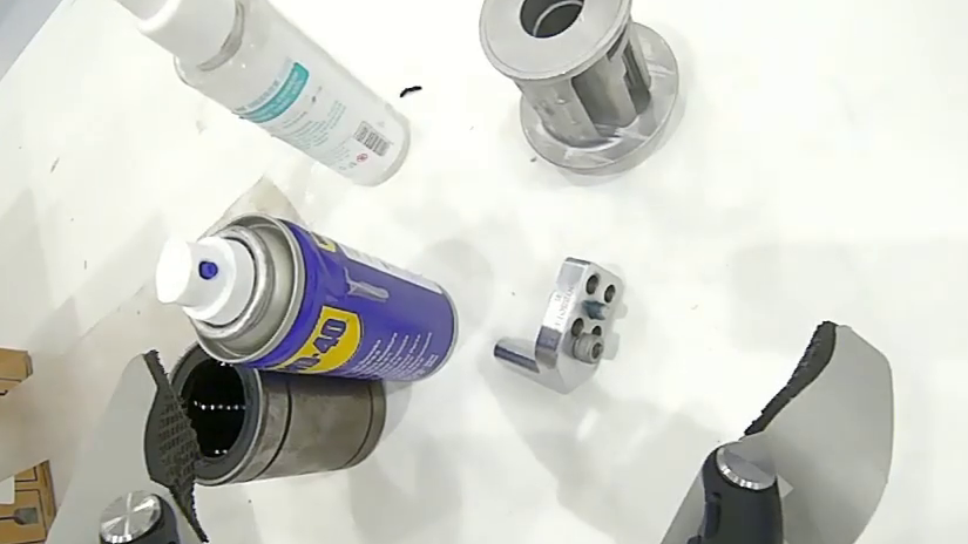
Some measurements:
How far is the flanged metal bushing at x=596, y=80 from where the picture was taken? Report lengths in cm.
It's roughly 16.3 cm from the lens.
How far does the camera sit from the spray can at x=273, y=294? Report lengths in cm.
It's about 14.9 cm away.
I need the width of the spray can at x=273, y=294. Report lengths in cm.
Close to 4.0 cm.
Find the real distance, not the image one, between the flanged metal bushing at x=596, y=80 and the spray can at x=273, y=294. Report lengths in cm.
Approximately 10.9 cm.
